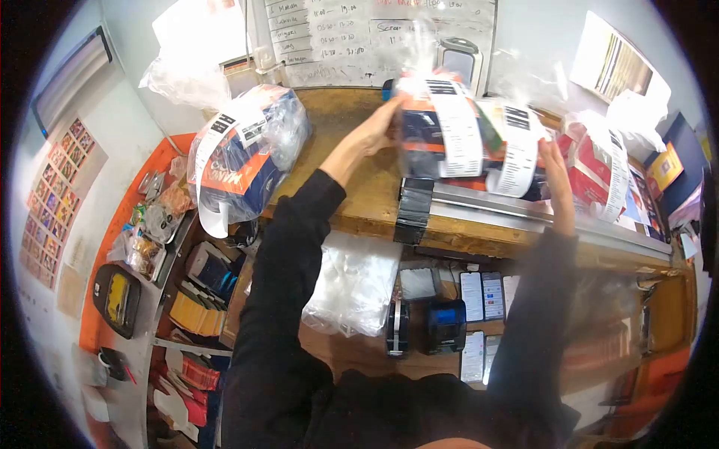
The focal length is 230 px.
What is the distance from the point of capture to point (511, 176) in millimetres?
289

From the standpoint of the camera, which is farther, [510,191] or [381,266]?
[381,266]

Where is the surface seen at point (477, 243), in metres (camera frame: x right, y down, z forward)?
(0.181, 0.040, 0.342)

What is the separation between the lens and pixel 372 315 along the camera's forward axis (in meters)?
0.62

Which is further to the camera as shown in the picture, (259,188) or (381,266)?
(381,266)

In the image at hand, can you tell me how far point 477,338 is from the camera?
22.64 inches

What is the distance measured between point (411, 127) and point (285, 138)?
0.21 metres

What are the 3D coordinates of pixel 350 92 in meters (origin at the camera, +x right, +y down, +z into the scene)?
(-0.040, -0.342, 0.559)

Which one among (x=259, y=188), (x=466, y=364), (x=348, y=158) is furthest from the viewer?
(x=466, y=364)

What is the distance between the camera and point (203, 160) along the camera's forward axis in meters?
0.28

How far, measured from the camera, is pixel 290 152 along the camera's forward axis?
14.81 inches

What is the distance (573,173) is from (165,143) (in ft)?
6.46

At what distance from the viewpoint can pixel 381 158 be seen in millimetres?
414

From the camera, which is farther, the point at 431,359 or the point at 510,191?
the point at 431,359

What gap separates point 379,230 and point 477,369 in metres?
0.56

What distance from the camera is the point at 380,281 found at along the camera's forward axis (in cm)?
65.7

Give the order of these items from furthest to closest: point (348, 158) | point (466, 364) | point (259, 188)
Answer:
point (466, 364), point (259, 188), point (348, 158)

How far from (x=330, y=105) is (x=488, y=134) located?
0.40m

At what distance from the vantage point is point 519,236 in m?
0.31

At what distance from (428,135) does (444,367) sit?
0.61m

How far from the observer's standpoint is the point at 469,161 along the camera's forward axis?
28.6 centimetres

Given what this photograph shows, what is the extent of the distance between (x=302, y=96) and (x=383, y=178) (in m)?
0.40

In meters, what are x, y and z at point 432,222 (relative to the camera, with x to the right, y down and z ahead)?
(0.100, 0.006, 0.335)
